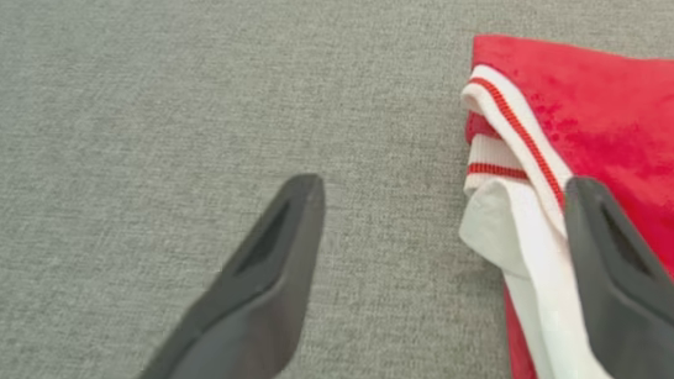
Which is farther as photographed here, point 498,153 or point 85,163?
point 85,163

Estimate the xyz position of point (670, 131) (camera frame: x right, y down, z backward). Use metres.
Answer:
(0.086, -0.015, -0.143)

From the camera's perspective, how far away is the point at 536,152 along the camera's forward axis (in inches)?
5.60

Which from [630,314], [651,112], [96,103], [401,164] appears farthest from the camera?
[96,103]

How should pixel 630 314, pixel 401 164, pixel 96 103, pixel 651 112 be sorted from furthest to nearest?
1. pixel 96 103
2. pixel 401 164
3. pixel 651 112
4. pixel 630 314

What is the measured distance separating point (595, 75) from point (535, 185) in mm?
45

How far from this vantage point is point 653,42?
21.7 cm

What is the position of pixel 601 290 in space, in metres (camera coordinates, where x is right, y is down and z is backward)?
(0.037, 0.014, -0.079)

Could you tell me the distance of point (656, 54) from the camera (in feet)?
0.698

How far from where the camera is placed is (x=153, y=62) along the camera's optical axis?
0.825 ft

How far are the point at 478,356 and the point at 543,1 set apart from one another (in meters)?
0.166

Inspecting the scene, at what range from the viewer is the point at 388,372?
0.151 m

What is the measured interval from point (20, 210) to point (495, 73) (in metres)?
0.155

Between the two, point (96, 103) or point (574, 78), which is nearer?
point (574, 78)

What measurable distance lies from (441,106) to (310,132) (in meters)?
0.047

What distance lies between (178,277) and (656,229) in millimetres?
128

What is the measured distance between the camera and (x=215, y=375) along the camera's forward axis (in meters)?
0.075

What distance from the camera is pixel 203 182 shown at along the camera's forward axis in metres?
0.201

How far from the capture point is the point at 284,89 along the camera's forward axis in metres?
0.227

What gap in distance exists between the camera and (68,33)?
0.911 feet

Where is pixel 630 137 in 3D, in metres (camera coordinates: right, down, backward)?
(0.075, -0.013, -0.145)

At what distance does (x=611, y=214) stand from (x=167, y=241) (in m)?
0.136

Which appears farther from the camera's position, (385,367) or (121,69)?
(121,69)
